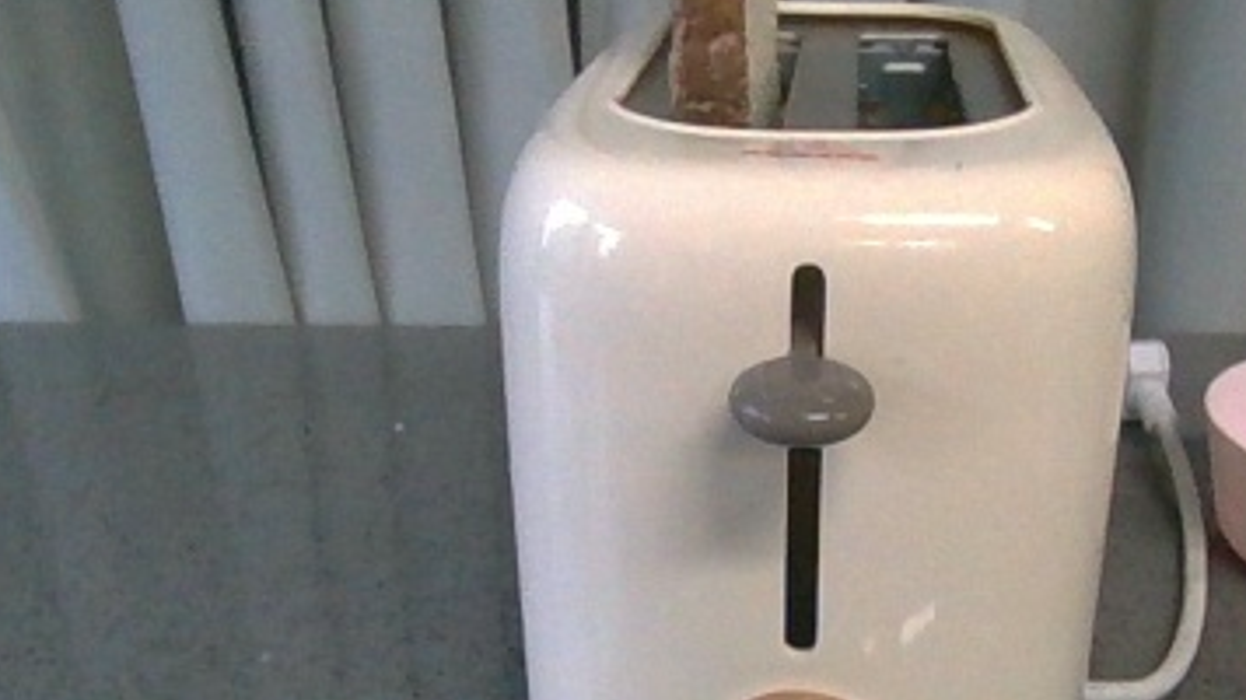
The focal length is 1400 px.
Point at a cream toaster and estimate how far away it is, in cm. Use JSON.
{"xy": [820, 344], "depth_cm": 24.4}
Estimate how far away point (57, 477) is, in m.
0.497
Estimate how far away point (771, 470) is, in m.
0.256
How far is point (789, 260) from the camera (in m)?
0.241
